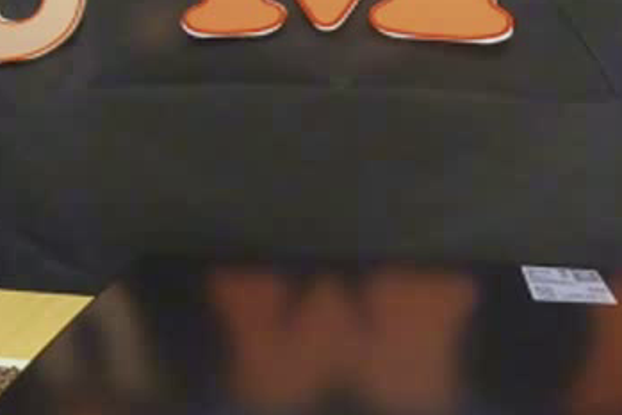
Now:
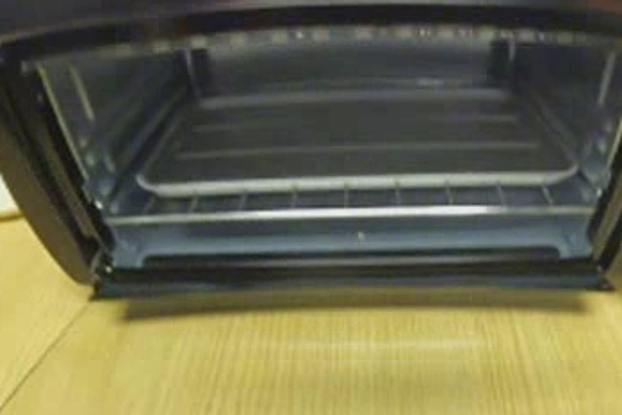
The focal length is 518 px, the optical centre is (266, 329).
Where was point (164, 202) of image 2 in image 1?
out of view
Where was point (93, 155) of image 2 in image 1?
out of view
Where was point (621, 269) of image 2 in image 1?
out of view
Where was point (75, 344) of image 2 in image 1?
out of view
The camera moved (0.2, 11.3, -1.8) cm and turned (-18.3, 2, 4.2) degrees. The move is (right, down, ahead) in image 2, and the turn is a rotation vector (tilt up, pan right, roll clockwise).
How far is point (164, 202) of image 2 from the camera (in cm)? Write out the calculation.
Match in image 1: out of view, so can't triangulate
Estimated depth ≈ 24.1 cm
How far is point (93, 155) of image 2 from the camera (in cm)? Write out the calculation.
Match in image 1: out of view, so can't triangulate
Estimated depth ≈ 21.6 cm
